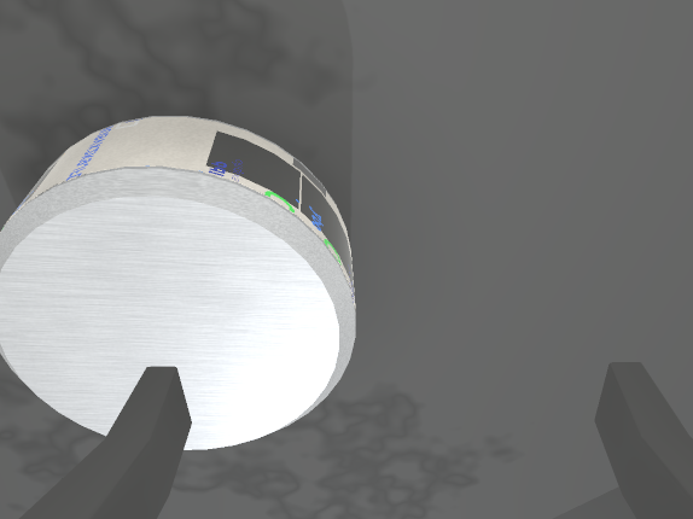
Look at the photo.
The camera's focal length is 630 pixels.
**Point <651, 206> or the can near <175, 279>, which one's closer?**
The closer one is the can near <175, 279>.

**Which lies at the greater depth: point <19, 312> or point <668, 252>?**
Point <668, 252>, I'd say.

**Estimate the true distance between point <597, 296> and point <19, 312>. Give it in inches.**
It comes to 6.1 inches.

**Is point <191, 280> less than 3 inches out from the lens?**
No.

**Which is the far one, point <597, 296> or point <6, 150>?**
I think point <597, 296>.

